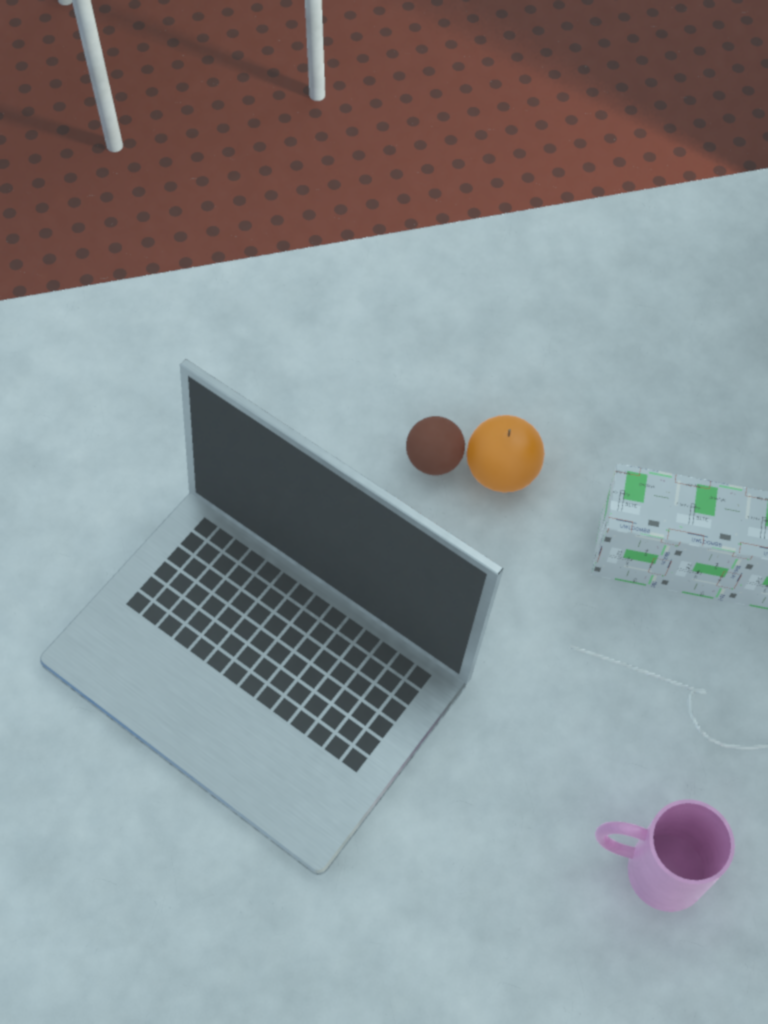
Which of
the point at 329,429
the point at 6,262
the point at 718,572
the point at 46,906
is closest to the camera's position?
the point at 46,906

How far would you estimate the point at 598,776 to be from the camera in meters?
1.23

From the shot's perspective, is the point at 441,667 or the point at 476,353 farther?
the point at 476,353

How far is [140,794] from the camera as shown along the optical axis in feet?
4.01

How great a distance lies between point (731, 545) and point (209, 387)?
0.47 metres

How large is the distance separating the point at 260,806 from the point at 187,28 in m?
1.88

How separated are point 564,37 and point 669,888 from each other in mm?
1955

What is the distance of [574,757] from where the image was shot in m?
1.24

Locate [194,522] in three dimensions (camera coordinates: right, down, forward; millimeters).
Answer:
(-178, 10, 1328)

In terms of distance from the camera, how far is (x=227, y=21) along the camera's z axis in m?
2.67

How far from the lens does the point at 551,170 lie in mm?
2517

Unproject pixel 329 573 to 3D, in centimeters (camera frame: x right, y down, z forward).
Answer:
(-4.9, 5.5, 127.5)

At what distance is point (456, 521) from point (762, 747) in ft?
1.13

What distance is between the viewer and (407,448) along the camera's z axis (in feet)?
4.40

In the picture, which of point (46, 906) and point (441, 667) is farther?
point (441, 667)

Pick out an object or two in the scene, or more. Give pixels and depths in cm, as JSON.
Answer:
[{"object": "laptop", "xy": [281, 629], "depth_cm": 127.9}, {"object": "ball", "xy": [435, 445], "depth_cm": 132.1}]

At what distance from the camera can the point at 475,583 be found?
1123 millimetres

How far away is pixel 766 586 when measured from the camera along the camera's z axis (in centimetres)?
126.6
